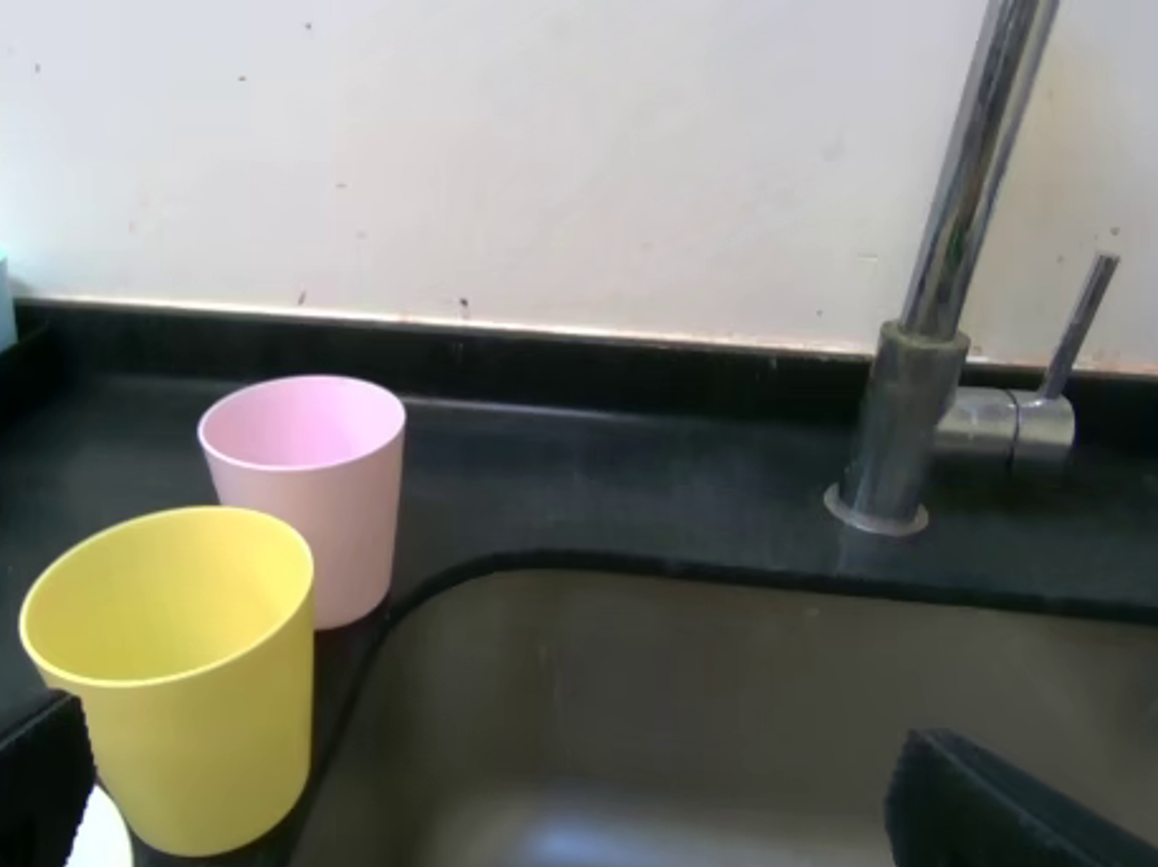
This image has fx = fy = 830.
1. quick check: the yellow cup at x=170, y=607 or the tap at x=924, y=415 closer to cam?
the yellow cup
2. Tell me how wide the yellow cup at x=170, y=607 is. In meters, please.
0.067 m
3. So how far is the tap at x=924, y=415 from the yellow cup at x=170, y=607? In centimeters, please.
32.0 cm
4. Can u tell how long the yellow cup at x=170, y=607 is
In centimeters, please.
9.9 cm
